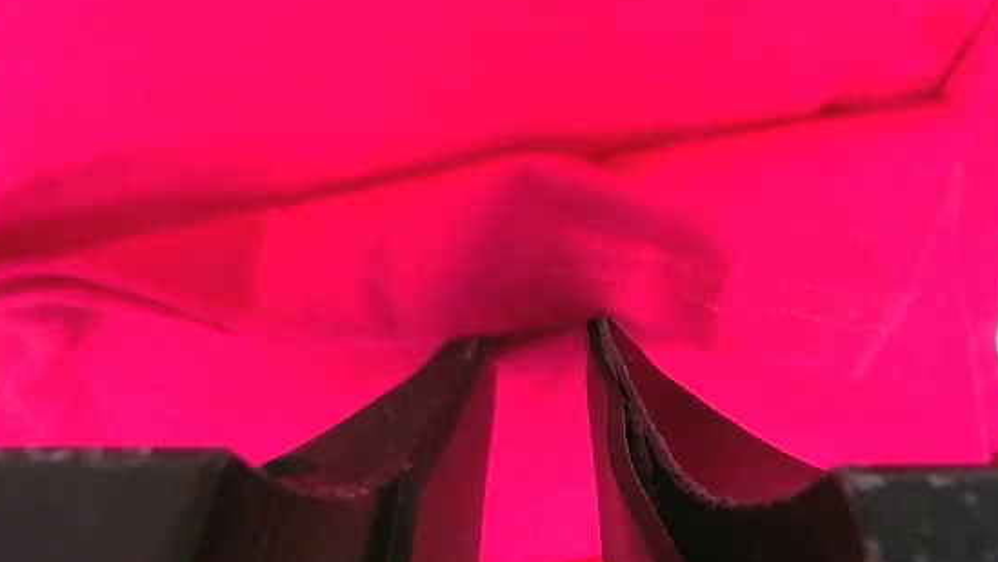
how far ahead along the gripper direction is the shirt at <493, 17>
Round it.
about 2 cm
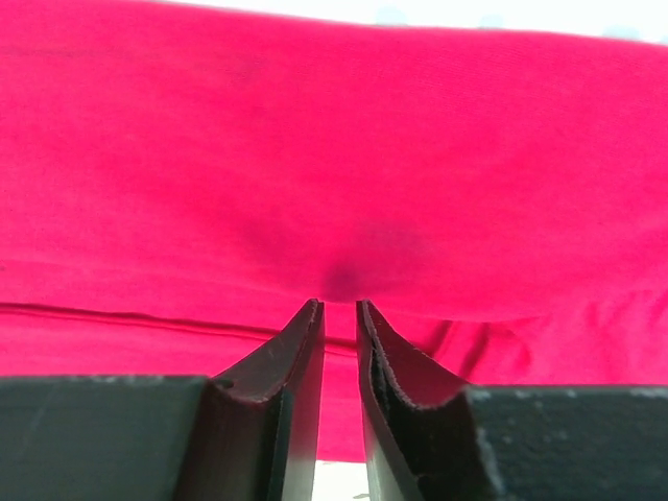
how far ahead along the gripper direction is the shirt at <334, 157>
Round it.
about 3 cm
